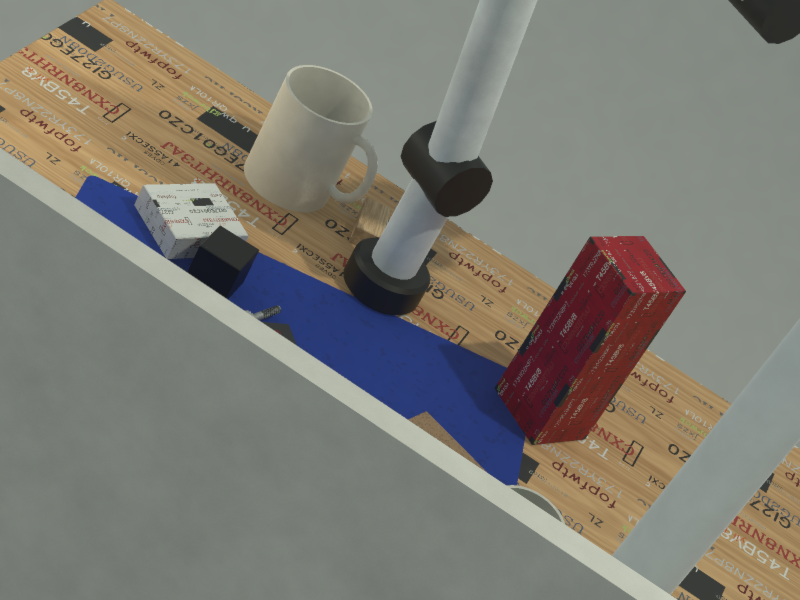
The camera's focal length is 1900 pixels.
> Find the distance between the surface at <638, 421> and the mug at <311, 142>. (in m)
About 0.4 metres, straight-line.
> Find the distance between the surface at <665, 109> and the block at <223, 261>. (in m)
About 2.7 metres, straight-line.
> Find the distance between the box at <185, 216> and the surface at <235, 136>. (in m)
About 0.2 metres, straight-line.
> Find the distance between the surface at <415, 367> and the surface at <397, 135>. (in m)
About 2.0 metres, straight-line.
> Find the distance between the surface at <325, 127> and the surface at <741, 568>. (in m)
About 0.6 metres, straight-line.
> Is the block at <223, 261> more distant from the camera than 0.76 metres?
yes
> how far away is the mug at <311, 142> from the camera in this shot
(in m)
1.8 metres or so.
